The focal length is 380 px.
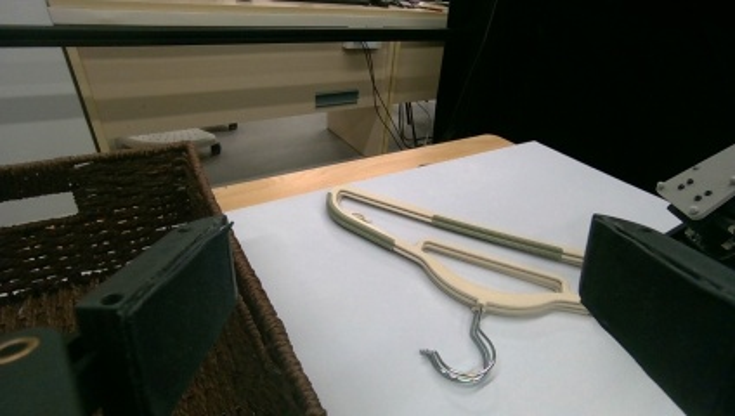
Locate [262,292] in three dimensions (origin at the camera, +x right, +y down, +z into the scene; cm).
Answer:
(-5.2, 4.1, 18.4)

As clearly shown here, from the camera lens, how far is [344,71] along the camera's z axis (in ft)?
5.248

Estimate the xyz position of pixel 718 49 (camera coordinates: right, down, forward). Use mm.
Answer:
(806, -365, 862)

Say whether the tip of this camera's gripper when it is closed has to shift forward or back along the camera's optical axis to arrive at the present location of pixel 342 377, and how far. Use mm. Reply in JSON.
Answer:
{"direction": "forward", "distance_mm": 169}

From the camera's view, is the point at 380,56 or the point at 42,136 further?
the point at 380,56

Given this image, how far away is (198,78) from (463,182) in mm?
1144

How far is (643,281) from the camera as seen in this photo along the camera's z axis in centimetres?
7.5

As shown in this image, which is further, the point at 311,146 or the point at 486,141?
the point at 311,146

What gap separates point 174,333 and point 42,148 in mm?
1431

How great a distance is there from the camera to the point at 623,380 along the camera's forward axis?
29.8cm

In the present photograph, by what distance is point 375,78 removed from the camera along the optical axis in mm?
1689

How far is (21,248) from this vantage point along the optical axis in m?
0.296

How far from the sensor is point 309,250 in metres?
0.403

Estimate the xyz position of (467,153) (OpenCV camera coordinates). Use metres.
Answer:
(0.186, -0.103, 0.707)

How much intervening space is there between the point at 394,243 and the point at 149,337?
0.357m

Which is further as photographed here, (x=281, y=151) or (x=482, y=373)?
(x=281, y=151)

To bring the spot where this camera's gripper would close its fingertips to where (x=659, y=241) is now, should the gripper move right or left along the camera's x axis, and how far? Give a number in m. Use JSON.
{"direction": "right", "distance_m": 0.051}

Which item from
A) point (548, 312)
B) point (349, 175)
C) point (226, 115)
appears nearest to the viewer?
point (548, 312)

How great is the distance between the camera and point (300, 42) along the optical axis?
1110mm

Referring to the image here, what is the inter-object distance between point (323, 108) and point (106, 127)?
31.60 inches

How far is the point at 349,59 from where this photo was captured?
158.3cm

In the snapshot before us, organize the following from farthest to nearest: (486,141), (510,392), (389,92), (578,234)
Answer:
(389,92), (486,141), (578,234), (510,392)

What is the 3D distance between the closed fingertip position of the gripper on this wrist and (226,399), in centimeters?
21.6

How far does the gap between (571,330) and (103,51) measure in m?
1.415

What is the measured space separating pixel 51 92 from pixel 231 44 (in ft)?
1.853

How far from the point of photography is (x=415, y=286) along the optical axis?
370mm

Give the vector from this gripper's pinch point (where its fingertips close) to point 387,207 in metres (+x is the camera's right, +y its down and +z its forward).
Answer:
(0.015, -0.009, 0.369)
